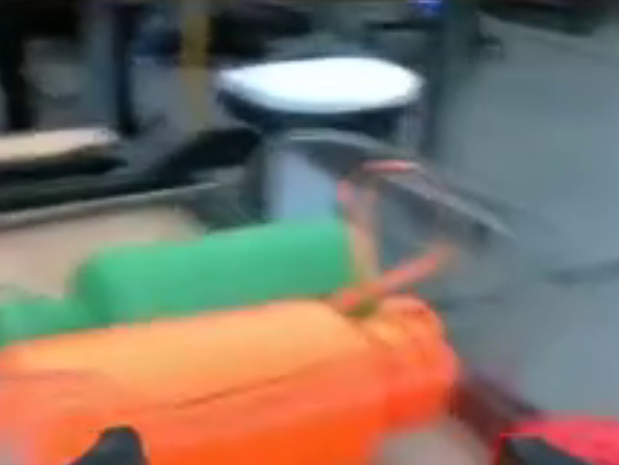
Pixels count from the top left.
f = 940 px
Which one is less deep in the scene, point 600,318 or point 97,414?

point 97,414

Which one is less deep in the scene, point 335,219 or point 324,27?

point 335,219

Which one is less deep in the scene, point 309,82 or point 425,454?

point 425,454

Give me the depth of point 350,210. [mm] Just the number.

467

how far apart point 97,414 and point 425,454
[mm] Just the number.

177

